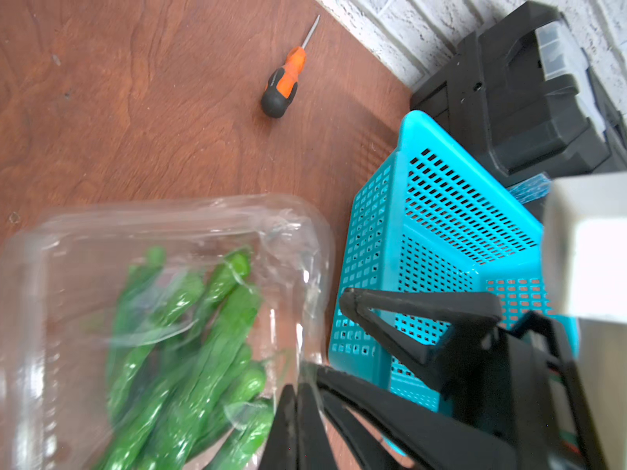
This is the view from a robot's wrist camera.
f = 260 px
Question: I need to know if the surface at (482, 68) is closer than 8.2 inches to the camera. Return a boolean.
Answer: False

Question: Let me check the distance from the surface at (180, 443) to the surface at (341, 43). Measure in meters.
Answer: 0.455

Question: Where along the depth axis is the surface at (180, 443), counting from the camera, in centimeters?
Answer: 14.6

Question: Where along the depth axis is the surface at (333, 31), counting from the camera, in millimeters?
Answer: 377

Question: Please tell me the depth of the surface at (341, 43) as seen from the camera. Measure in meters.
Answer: 0.383

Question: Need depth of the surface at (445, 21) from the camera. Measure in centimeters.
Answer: 42.0

